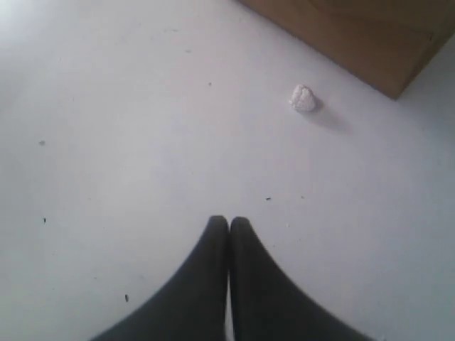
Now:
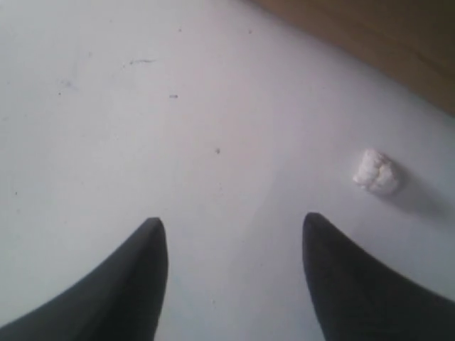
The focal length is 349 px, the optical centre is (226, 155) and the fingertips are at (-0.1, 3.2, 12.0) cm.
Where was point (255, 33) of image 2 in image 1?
[242, 22]
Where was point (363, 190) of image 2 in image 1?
[293, 108]
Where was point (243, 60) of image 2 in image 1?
[233, 35]
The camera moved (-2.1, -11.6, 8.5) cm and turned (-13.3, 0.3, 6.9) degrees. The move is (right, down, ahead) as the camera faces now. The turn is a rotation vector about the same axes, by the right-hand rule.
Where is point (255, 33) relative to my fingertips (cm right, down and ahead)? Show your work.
Match in image 1: (242, 22)
Lens distortion: small
With the camera's turn undone = (242, 22) rotated by (13.3, -0.3, -6.9) degrees = (219, -83)
Disparity in y = -83 - 33 = -116 px
Pixels from centre = -83 - 155 = -238 px
Depth = (focal length * move down - pixels from centre * move ahead) / disparity = (349 * (-11.6) - (-238) * 8.5) / (-116) = (-4048.4 - (-2023)) / (-116) = -2025.4 / (-116) = 17.5 cm
Right of the camera = (x - centre x) * depth / focal length = (255 - 226) * 17.5 / 349 = 1.5 cm
Down from the camera = (y - centre y) * depth / focal length = (33 - 155) * 17.5 / 349 = -6.1 cm
From the fingertips = (right, down, depth) - fingertips = (1.5, -6.1, 17.5) - (-0.1, 3.2, 12.0) = (1.6, -9.3, 5.5) cm
Between the fingers? no
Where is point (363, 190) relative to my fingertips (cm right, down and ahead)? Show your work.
Match in image 1: (293, 108)
Lens distortion: small
With the camera's turn undone = (293, 108) rotated by (13.3, -0.3, -6.9) degrees = (284, 13)
Disparity in y = 13 - 190 = -177 px
Pixels from centre = 13 - 155 = -142 px
Depth = (focal length * move down - pixels from centre * move ahead) / disparity = (349 * (-11.6) - (-142) * 8.5) / (-177) = (-4048.4 - (-1207)) / (-177) = -2841.4 / (-177) = 16.1 cm
Right of the camera = (x - centre x) * depth / focal length = (363 - 226) * 16.1 / 349 = 6.3 cm
Down from the camera = (y - centre y) * depth / focal length = (190 - 155) * 16.1 / 349 = 1.6 cm
From the fingertips = (right, down, depth) - fingertips = (6.3, 1.6, 16.1) - (-0.1, 3.2, 12.0) = (6.4, -1.6, 4.1) cm
Between the fingers? no
